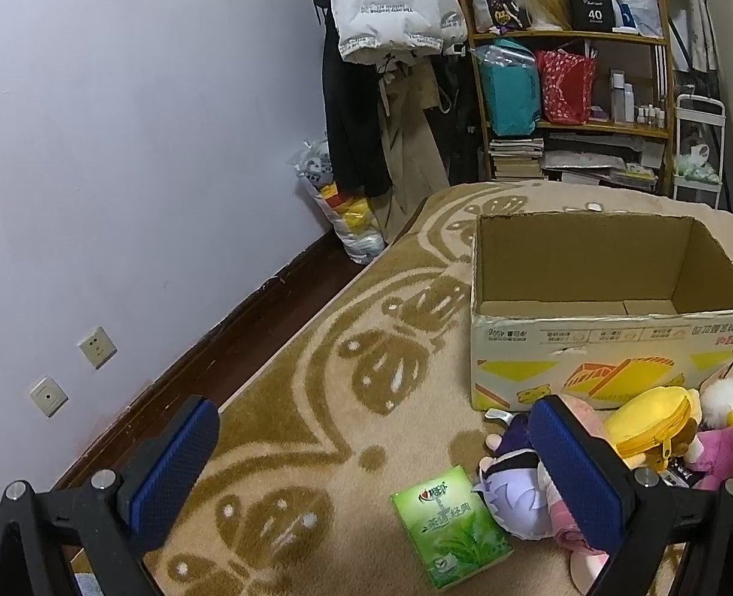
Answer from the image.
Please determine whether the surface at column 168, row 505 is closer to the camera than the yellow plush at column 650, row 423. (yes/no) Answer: Yes.
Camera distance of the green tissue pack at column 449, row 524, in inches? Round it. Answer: 8 in.
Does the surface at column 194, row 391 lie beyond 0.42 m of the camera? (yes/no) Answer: Yes.
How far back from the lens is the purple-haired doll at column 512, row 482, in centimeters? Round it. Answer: 19 cm.
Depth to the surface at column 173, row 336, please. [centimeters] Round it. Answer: 100 cm.
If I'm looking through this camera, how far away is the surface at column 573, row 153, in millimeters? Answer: 1079 mm.
